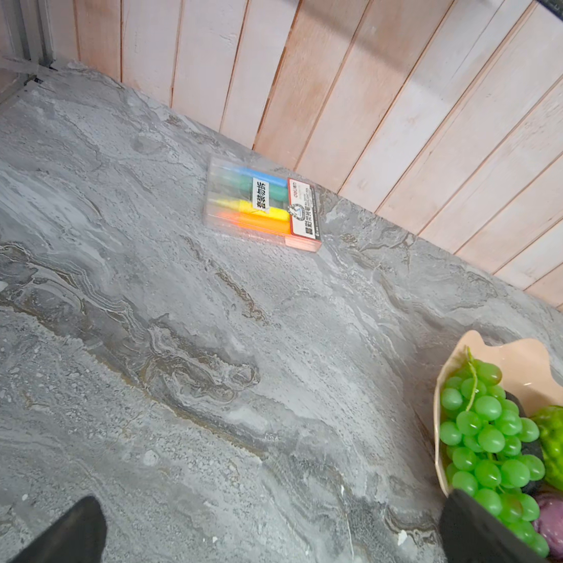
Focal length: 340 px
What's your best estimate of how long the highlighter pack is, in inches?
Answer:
5.2 in.
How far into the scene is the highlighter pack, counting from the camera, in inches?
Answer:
15.2 in.
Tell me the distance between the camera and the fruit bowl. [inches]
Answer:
13.9 in.
